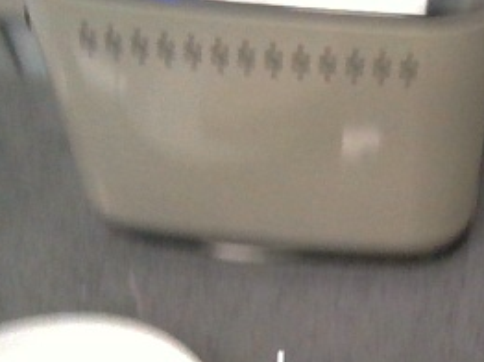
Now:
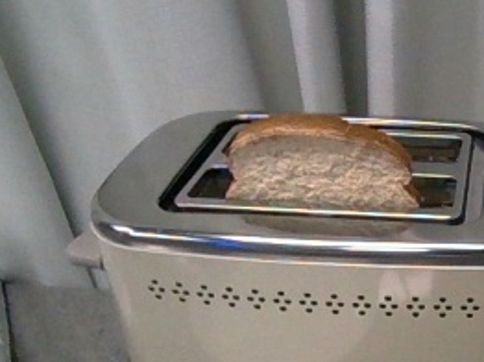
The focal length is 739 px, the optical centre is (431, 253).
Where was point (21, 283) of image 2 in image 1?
out of view
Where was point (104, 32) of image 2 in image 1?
out of view
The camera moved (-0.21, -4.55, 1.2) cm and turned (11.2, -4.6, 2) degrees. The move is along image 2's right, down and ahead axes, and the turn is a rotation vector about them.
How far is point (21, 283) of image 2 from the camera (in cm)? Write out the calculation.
In image 1: out of view, so can't triangulate
Estimated depth: about 63.8 cm
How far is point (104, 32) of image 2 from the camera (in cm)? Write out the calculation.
In image 1: out of view, so can't triangulate
Estimated depth: about 51.1 cm
